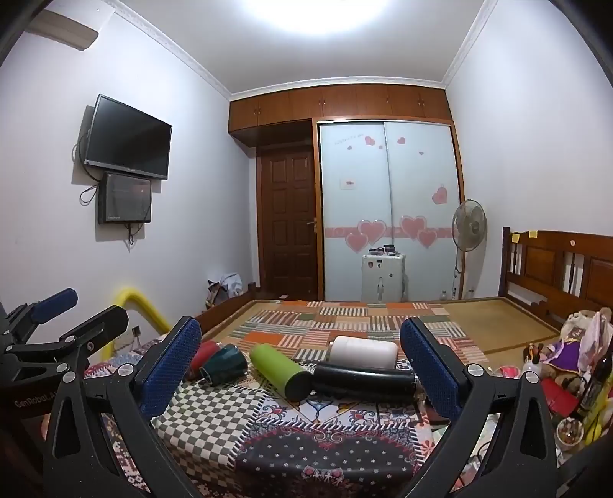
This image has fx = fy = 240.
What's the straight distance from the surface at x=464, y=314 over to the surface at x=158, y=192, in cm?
approximately 217.9 centimetres
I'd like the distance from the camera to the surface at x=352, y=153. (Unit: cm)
approximately 221.4 centimetres
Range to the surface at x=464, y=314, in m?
approximately 1.104 metres
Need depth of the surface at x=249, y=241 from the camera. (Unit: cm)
approximately 313.2 centimetres
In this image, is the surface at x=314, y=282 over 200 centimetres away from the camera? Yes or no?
yes
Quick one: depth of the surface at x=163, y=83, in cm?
approximately 127.0 centimetres
